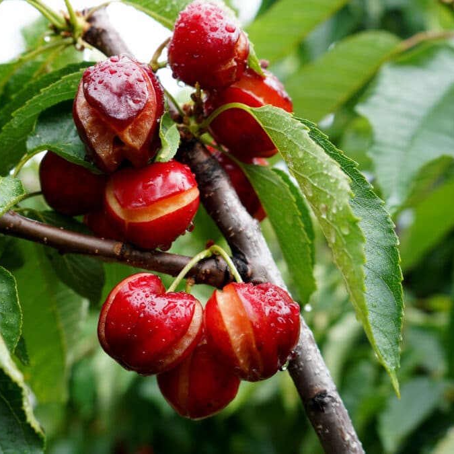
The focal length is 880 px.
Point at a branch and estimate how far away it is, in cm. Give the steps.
Position in the image: (259, 272)
Edge pixels: (101, 10), (356, 452)
Apparent size = √((356 - 101)² + (452 - 10)²) = 510 px
Real size ≈ 12.4 cm
Distance from the camera = focal length × real size / apparent size = 880 × 12.4 / 510 = 21.4 cm
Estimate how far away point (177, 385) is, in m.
0.205
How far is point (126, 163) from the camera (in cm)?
20.9
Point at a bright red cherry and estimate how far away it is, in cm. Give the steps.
Position in the image: (118, 112)
Edge pixels: (118, 56), (120, 165)
Apparent size = √((120 - 118)² + (165 - 56)²) = 109 px
Real size ≈ 2.5 cm
Distance from the camera = focal length × real size / apparent size = 880 × 2.5 / 109 = 20.2 cm
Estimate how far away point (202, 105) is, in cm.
22.5
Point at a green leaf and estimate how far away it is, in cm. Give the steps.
Position in the image: (371, 263)
Edge pixels: (311, 123), (397, 389)
Apparent size = √((397 - 311)² + (389 - 123)²) = 280 px
Real size ≈ 6.3 cm
Distance from the camera = focal length × real size / apparent size = 880 × 6.3 / 280 = 19.8 cm
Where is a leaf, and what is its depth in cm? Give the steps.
Position in the image: (346, 227)
Edge pixels: (278, 108), (397, 389)
Apparent size = √((397 - 278)² + (389 - 108)²) = 305 px
Real size ≈ 6.7 cm
Distance from the camera = focal length × real size / apparent size = 880 × 6.7 / 305 = 19.3 cm
